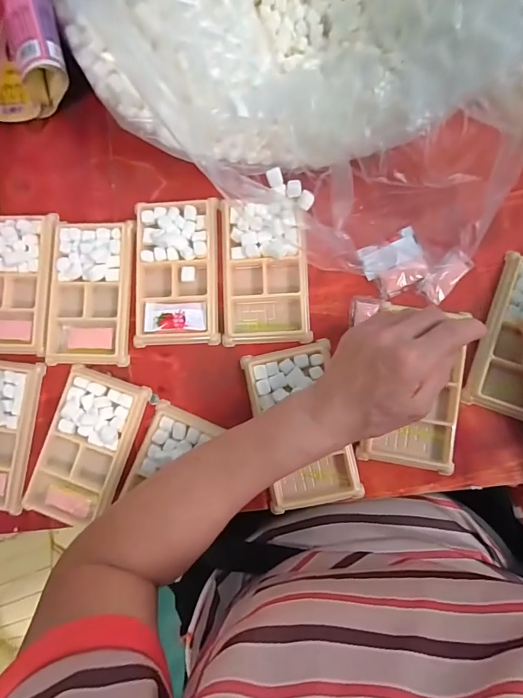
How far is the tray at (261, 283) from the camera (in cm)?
36.7
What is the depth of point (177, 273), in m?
0.37
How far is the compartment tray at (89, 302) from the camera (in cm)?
37.8
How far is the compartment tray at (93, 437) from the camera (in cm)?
36.3
